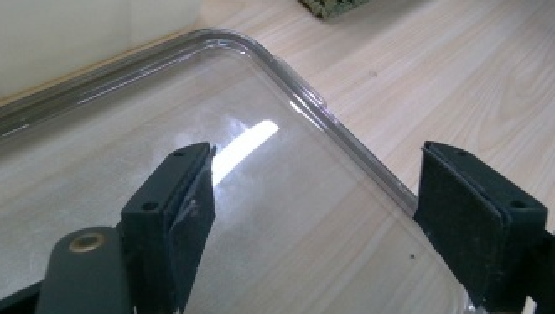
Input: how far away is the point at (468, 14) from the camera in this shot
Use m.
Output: Approx. 0.305 meters.
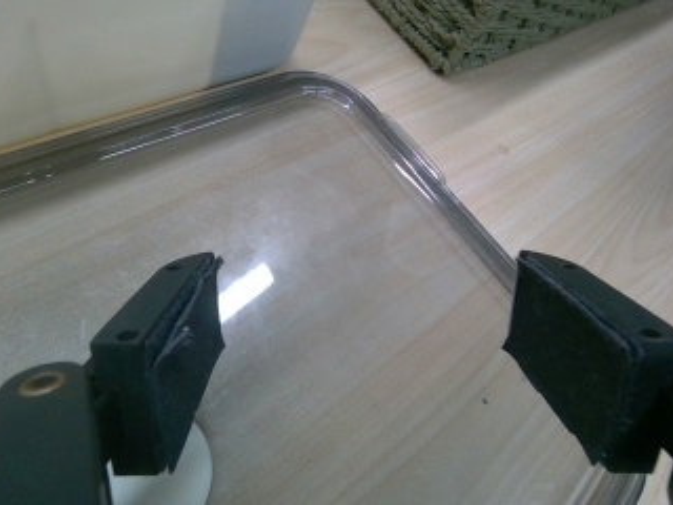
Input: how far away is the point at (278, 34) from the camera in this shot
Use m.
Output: Approx. 0.179 meters.
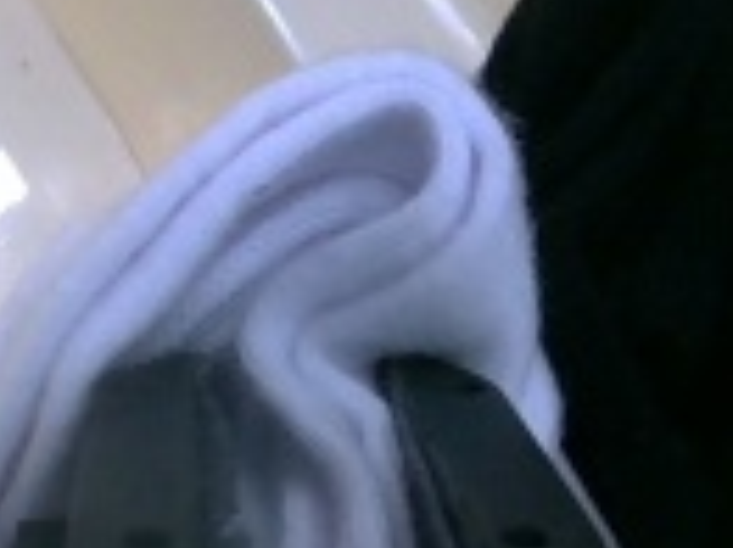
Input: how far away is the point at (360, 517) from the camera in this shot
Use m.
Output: Approx. 0.080 meters.
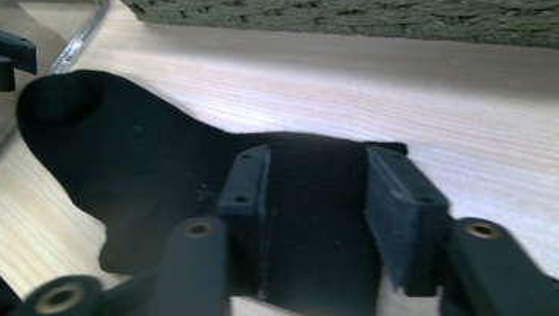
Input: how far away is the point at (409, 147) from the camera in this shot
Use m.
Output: Approx. 0.138 meters.
